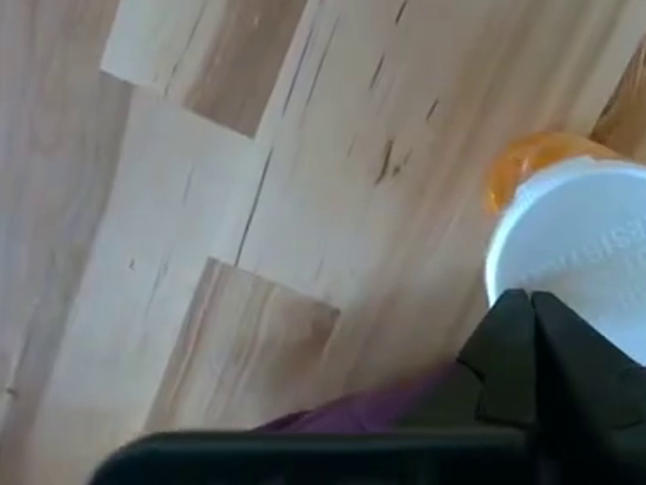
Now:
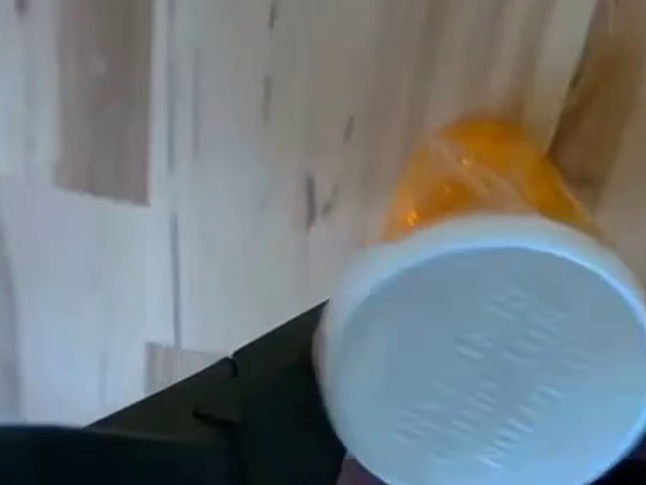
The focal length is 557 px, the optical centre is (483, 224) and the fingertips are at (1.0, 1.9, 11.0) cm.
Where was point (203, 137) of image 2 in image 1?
[317, 90]
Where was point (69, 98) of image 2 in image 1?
[222, 38]
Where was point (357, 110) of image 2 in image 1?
[442, 96]
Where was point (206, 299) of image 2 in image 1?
[274, 227]
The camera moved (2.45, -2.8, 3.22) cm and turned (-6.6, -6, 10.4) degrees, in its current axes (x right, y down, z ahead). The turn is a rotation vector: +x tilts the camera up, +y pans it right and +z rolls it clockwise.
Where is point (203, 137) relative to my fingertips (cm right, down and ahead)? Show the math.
Match in image 1: (317, 90)
Lens distortion: small
With the camera's turn undone = (317, 90) rotated by (6.6, 6, -10.4) degrees = (347, 53)
Shift in x = 347 − 203 = 144 px
Pixels from centre = 347 − 483 = -136 px
Depth = (focal length × move right − pixels from centre × move ahead) ÷ shift = (557 × 2.45 − (-136) × 3.22) ÷ 144 = (1364.65 − (-437.92)) ÷ 144 = 1802.57 ÷ 144 = 12.5 cm
Right of the camera = (x − centre x) × depth ÷ focal length = (203 − 483) × 12.5 ÷ 557 = -6.3 cm
Down from the camera = (y − centre y) × depth ÷ focal length = (137 − 224) × 12.5 ÷ 557 = -2.0 cm
Offset = (right, down, depth) − fingertips = (-6.3, -2.0, 12.5) − (1.0, 1.9, 11.0) = (-7.3, -3.9, 1.5) cm
Between the fingers? no
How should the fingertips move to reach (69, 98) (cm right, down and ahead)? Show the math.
Match in image 1: (222, 38)
Lens distortion: small
With the camera's turn undone = (222, 38) rotated by (6.6, 6, -10.4) degrees = (247, 20)
Shift in x = 247 − 69 = 178 px
Pixels from centre = 247 − 483 = -236 px
Depth = (focal length × move right − pixels from centre × move ahead) ÷ shift = (557 × 2.45 − (-236) × 3.22) ÷ 178 = (1364.65 − (-759.92)) ÷ 178 = 2124.57 ÷ 178 = 11.9 cm
Right of the camera ≈ -9.0 cm
Down from the camera ≈ -2.7 cm
Offset = (right, down, depth) − fingertips = (-9.0, -2.7, 11.9) − (1.0, 1.9, 11.0) = (-10.0, -4.6, 0.9) cm
Between the fingers? no
